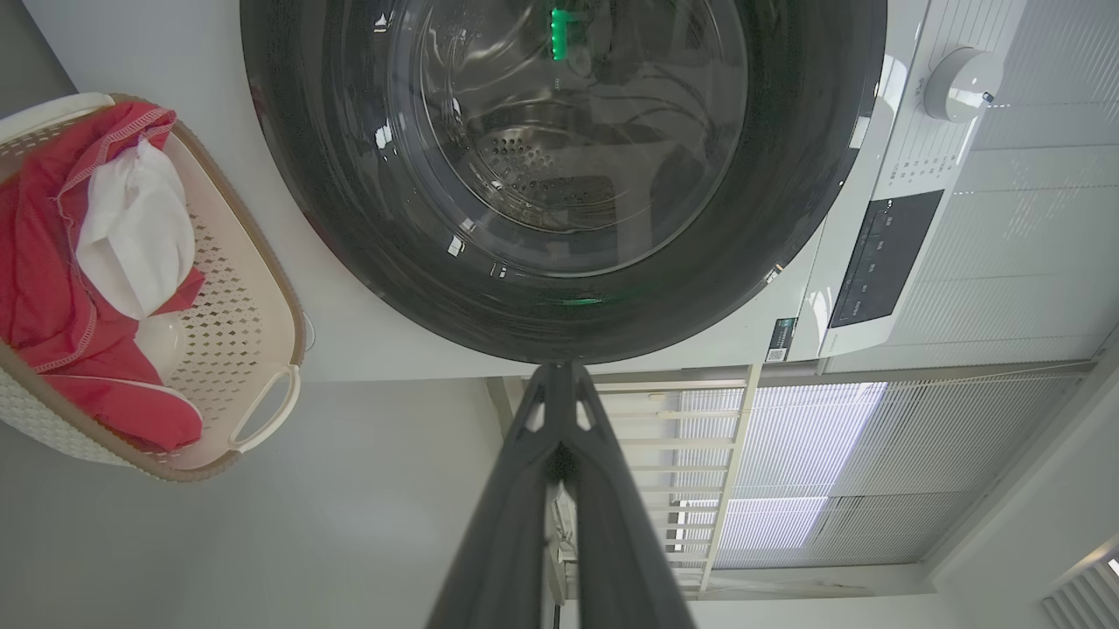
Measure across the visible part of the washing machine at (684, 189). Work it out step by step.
True size ≈ 61.7 cm
Endpoints: (288, 189), (951, 189)
Size in pixels = 951 - 288 = 663 px
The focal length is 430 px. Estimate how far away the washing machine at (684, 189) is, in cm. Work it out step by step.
Depth = focal length · true size / size in pixels = 430 · 61.7 / 663 = 40.0 cm
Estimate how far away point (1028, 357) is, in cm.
141.9
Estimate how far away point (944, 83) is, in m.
0.330
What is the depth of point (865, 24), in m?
0.271
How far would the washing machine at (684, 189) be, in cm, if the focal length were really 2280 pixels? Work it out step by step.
Depth = focal length · true size / size in pixels = 2280 · 61.7 / 663 = 212.2 cm
